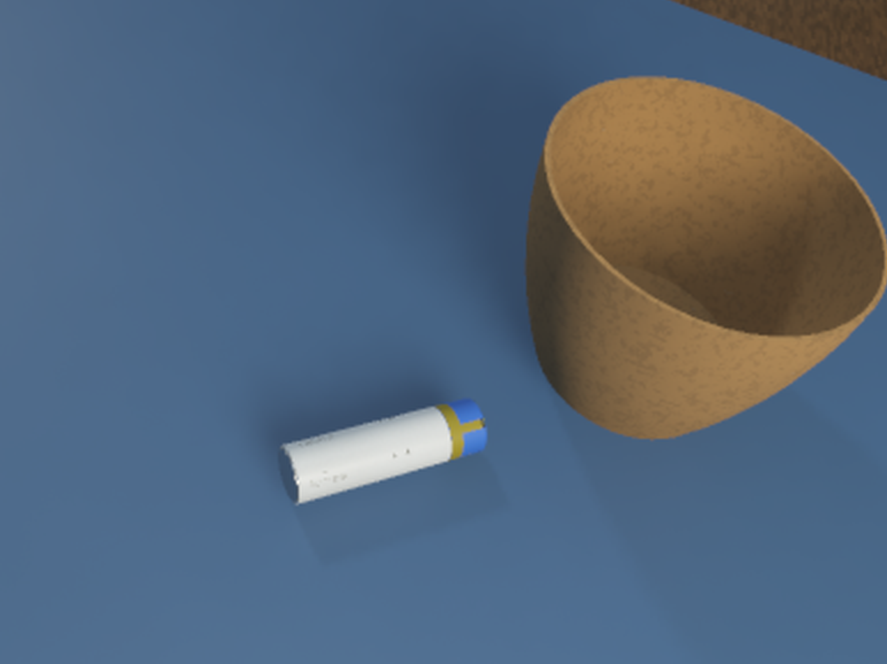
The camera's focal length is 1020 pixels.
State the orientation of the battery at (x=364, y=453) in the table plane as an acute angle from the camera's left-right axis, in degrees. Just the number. 24
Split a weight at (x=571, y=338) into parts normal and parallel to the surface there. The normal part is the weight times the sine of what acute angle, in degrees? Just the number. 14
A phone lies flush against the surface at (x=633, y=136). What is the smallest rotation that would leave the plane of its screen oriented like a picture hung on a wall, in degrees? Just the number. 9
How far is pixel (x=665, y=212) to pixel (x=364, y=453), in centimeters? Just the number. 12
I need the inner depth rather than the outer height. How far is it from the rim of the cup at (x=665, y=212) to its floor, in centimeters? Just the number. 6
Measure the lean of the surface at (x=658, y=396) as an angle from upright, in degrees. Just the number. 14
